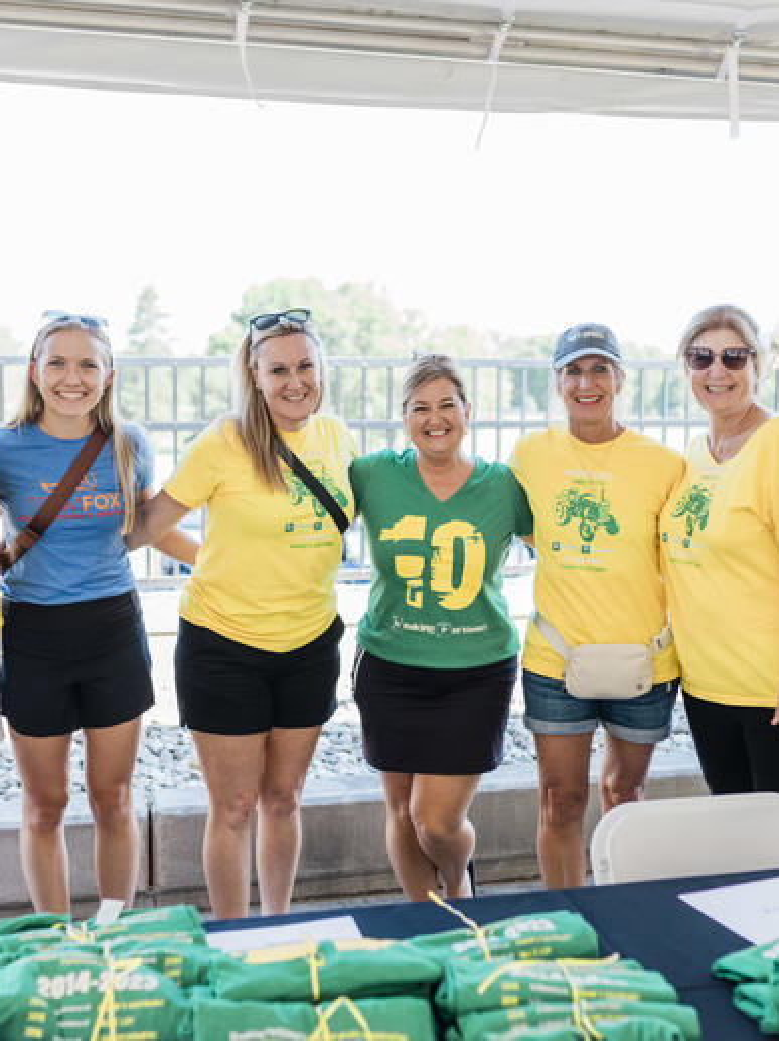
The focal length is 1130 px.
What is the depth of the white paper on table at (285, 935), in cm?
167.6
